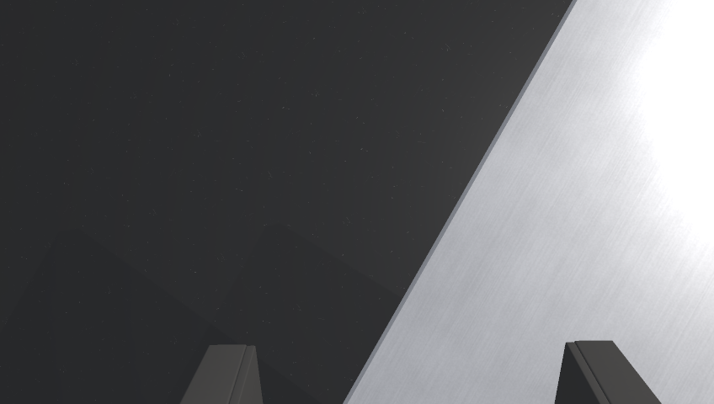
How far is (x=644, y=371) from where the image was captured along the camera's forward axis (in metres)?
0.196

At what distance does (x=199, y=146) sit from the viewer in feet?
4.325

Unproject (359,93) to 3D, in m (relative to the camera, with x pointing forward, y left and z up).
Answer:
(1.231, -0.005, 0.261)

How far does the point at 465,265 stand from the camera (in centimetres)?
21.8

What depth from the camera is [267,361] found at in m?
1.191

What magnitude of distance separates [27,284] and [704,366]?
158.5cm

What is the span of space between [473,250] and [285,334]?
1.036m

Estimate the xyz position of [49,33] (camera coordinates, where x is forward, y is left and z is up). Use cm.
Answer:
(149.7, 90.2, 49.5)

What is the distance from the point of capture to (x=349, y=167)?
1210 millimetres

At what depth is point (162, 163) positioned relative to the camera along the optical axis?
1338mm

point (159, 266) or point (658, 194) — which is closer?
point (658, 194)

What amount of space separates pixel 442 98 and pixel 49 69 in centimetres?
113.7

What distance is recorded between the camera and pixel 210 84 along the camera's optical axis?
133.6 centimetres

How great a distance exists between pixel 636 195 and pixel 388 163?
98.7cm

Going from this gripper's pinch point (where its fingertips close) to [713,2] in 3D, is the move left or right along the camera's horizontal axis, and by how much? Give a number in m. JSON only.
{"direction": "right", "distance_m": 0.133}

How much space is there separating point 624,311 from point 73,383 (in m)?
1.448

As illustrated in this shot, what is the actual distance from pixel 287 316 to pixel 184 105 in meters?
0.618

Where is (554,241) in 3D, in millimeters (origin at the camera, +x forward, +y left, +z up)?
(211, -81, -16)

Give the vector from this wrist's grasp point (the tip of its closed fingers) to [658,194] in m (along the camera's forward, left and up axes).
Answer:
(0.075, -0.107, 0.047)

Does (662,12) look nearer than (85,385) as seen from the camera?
Yes

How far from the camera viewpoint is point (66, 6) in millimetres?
1495

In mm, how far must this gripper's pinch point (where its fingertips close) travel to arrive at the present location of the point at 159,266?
1282

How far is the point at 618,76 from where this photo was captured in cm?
21.4

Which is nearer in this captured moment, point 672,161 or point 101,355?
point 672,161

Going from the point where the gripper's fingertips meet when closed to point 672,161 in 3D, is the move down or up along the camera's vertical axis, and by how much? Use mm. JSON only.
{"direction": "up", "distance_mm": 60}
